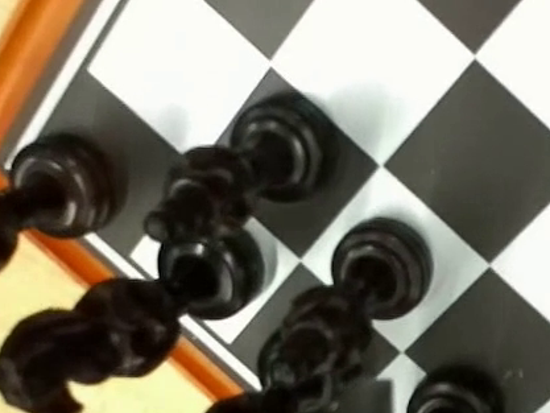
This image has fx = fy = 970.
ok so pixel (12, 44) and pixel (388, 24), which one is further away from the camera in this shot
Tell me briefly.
I'd go with pixel (12, 44).

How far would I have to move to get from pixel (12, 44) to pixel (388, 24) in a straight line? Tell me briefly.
Around 4.8 inches, point to point.

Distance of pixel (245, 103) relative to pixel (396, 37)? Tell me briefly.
Best guess: 1.9 inches.

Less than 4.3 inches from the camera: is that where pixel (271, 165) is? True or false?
false

